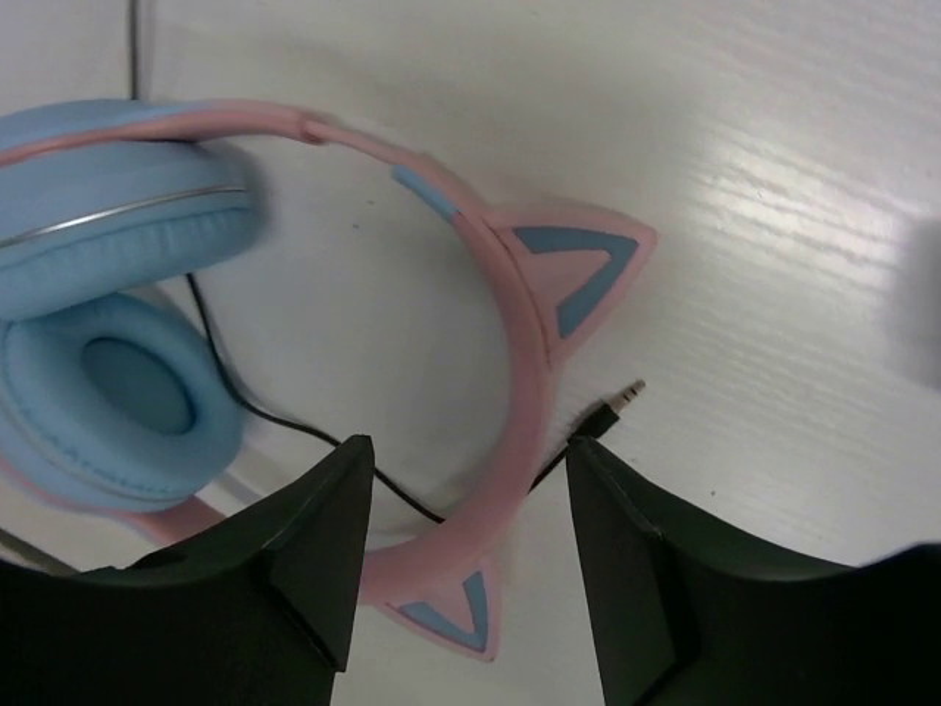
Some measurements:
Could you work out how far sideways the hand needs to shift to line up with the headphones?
Left 11.8 cm
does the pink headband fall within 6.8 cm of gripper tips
Nope
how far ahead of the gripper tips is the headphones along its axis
3.1 cm
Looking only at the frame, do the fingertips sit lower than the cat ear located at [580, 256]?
Yep
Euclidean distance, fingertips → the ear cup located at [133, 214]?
11.7 cm
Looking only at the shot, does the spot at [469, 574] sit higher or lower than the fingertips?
Lower
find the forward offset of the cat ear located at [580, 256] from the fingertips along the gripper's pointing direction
5.8 cm
